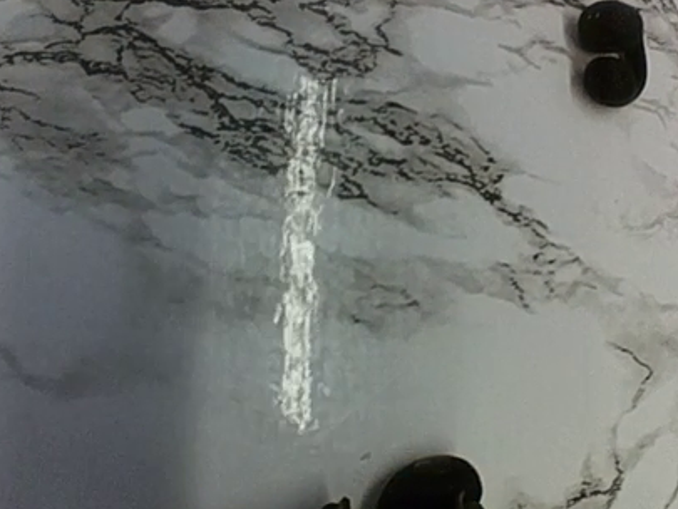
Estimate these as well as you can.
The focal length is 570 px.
the camera and the spot at pixel (359, 10) less than 20 centimetres apart?
yes
Find the distance between the spot at pixel (139, 407) and the camera. Measure in centimetres. A rough figure will do. Don't use digits.
ten centimetres
Guess how far the spot at pixel (501, 360) is from the lens. Measure in centimetres. A rough figure will do. Don't use digits.
eleven centimetres
Under 5 centimetres from the camera, the spot at pixel (211, 292)?
no
Camera distance of the spot at pixel (650, 81) in centimetres? A rough figure will do. Don't use digits.
thirteen centimetres
What depth would a depth sensor at the camera report for the spot at pixel (119, 24) in centimetres? A rough figure will do. Don't use digits.
ten centimetres
Estimate the camera's range to the spot at pixel (144, 116). Measure in centimetres. A rough figure will do. Don't use digits.
ten centimetres
